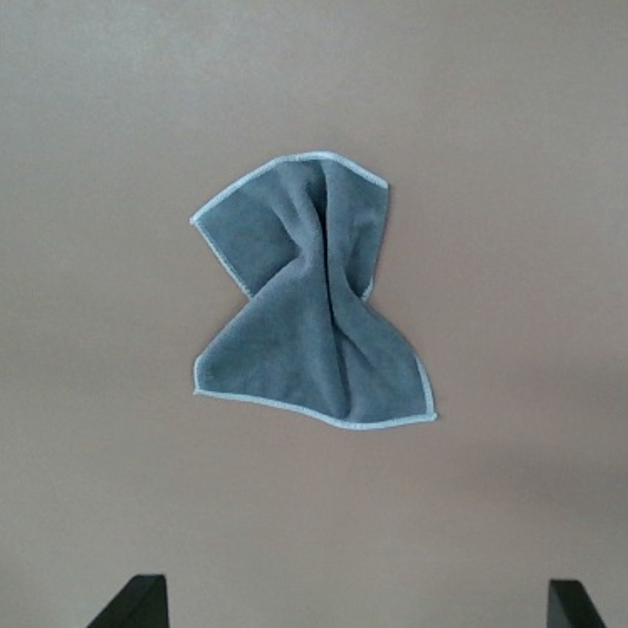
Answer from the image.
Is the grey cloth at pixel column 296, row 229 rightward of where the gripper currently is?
no
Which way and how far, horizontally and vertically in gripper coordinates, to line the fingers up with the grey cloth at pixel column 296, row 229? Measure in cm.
In the gripper's own frame, pointing the fingers straight at the grey cloth at pixel column 296, row 229 calls for a shift of 7.7 cm to the left and 12.1 cm up.
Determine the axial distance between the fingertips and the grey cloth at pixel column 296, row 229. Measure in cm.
Counting only the direction the gripper points, the grey cloth at pixel column 296, row 229 is ahead of the jaw tips by 39.1 cm.
